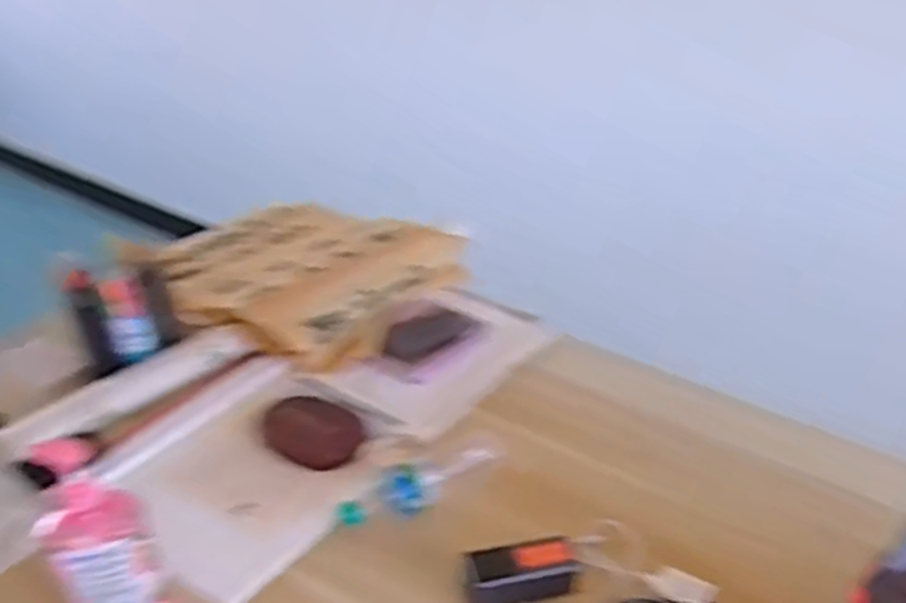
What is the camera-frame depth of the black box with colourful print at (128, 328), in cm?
129.7
